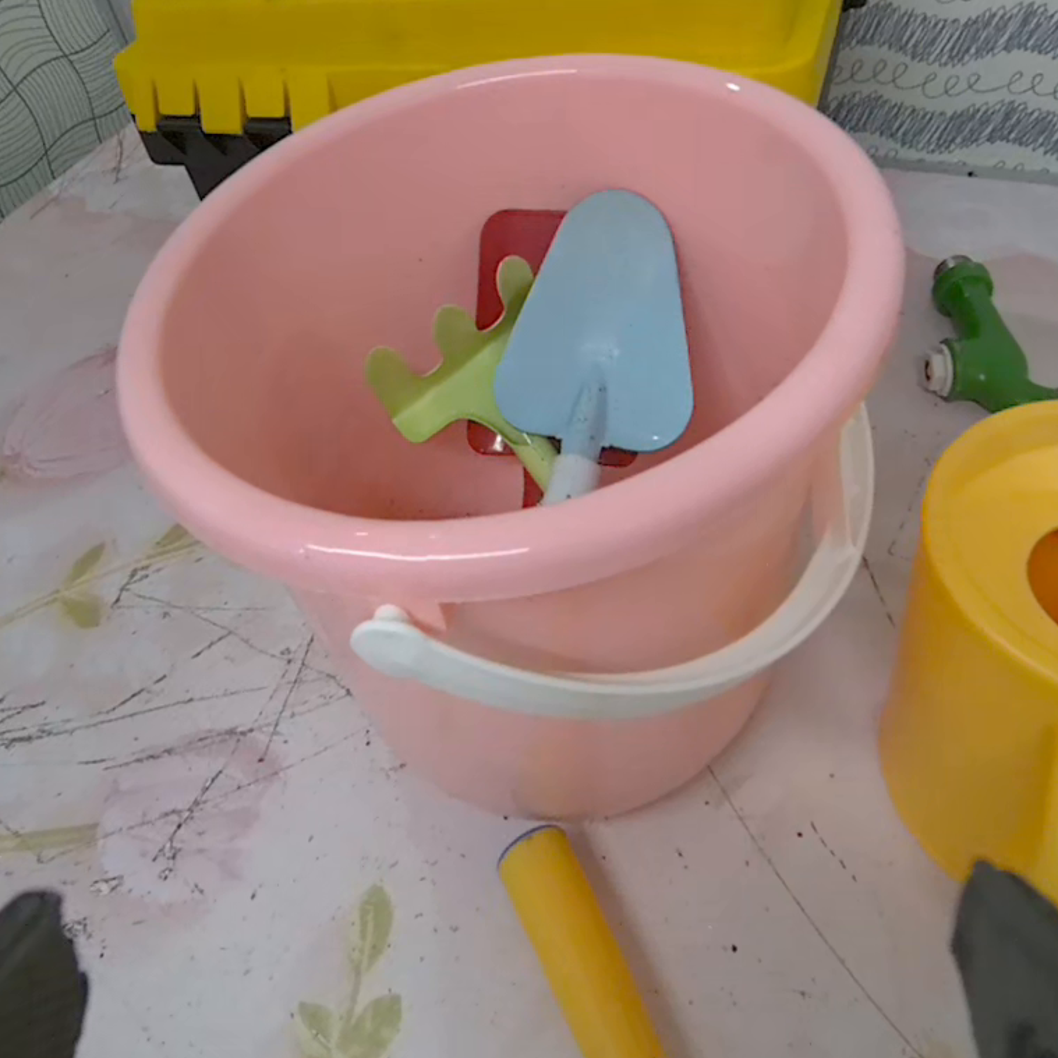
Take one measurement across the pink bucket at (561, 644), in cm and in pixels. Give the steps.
Actual size ≈ 22.6 cm
Edge pixels: (321, 120), (801, 638)
Apparent size = √((801 − 321)² + (638 − 120)²) = 706 px
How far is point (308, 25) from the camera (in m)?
0.44
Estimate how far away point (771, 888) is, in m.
0.31
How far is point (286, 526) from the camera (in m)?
0.20
